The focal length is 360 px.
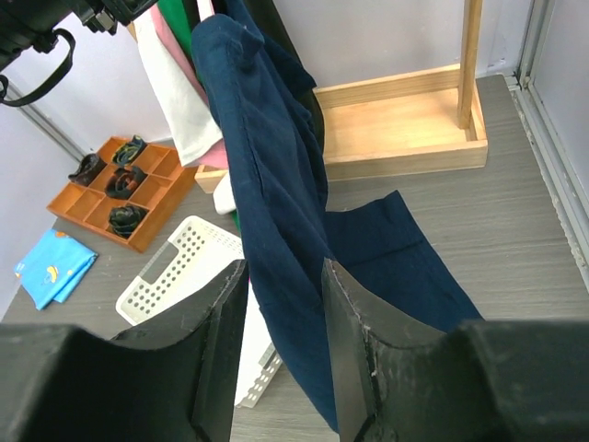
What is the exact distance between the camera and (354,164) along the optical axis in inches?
26.44

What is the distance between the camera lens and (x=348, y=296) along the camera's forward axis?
0.102m

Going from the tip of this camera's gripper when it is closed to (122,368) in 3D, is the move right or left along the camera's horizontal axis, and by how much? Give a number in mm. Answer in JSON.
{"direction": "left", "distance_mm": 19}

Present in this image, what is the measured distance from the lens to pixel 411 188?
653 millimetres

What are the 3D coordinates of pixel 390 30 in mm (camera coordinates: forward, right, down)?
(723, 204, -392)

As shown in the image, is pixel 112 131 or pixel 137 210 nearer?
pixel 137 210

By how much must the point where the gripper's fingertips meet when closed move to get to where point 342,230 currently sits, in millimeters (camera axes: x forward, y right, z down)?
(489, 96, -8)

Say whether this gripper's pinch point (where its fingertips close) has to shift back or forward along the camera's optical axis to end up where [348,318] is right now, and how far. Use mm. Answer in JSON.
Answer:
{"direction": "back", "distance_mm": 63}

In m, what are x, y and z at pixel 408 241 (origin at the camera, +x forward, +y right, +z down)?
(0.589, 0.194, 0.027)

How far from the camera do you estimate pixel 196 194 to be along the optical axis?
2.716 feet

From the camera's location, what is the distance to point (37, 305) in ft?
2.532

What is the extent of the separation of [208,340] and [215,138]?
35.3 cm

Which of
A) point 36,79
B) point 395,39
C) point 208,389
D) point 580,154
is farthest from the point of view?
point 36,79

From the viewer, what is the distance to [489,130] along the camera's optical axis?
670 millimetres

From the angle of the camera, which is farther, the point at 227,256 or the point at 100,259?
the point at 100,259

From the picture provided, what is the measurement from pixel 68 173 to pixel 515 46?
119.1cm

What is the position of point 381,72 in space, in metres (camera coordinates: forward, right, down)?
(0.800, 0.205, -0.340)

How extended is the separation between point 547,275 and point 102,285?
803 mm

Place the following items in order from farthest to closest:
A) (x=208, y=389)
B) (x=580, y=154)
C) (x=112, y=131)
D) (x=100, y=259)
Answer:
1. (x=112, y=131)
2. (x=100, y=259)
3. (x=580, y=154)
4. (x=208, y=389)

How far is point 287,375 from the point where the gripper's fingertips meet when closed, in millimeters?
440

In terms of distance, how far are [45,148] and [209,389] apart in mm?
1170

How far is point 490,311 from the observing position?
1.638ft

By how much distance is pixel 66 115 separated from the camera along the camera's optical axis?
3.238 feet

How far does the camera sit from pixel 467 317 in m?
0.499

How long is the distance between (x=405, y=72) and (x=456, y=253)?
0.448 metres

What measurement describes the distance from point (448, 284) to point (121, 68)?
0.843m

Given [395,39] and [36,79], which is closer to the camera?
[395,39]
